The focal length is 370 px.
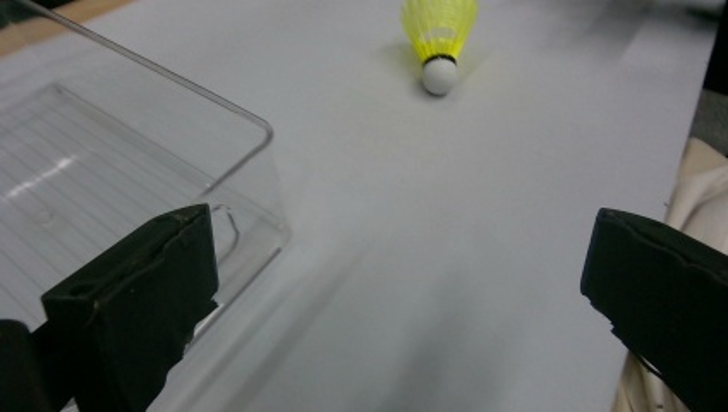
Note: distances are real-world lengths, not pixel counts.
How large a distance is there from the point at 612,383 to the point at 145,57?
0.375m

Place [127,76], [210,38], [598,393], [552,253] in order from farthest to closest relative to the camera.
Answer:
1. [210,38]
2. [127,76]
3. [552,253]
4. [598,393]

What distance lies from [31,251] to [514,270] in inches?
10.60

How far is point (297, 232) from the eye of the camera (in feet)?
0.715

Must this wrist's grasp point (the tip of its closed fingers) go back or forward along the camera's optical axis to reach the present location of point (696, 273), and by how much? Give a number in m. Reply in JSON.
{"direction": "back", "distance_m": 0.051}

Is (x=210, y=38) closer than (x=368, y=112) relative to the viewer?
No

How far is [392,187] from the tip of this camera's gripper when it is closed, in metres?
0.129

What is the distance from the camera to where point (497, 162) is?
25.6cm

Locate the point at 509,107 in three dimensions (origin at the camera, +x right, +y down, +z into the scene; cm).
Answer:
(11.4, -7.8, 29.2)

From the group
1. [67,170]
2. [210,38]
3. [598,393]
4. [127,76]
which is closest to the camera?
[598,393]

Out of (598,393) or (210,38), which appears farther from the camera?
(210,38)

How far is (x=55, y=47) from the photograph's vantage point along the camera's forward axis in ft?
1.072

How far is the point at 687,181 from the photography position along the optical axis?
0.942 feet

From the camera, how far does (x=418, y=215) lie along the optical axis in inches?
8.99

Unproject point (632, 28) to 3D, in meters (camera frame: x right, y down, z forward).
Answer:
(0.268, -0.178, 0.369)

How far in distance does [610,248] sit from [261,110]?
0.255 metres

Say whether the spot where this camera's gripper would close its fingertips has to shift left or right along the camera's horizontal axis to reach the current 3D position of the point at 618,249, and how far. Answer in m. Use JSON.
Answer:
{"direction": "right", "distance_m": 0.043}

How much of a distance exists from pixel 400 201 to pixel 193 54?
0.773ft

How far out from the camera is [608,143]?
271 millimetres

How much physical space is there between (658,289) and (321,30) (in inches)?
13.87

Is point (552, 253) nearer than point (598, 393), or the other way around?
point (598, 393)

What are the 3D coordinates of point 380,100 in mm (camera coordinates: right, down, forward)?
(13, -83, 293)

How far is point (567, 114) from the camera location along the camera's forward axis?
0.290 m

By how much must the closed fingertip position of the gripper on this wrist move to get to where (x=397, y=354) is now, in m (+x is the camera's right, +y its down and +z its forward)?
(0.006, 0.064, 0.066)

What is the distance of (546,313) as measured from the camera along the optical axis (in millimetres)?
194

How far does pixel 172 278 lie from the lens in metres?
0.071
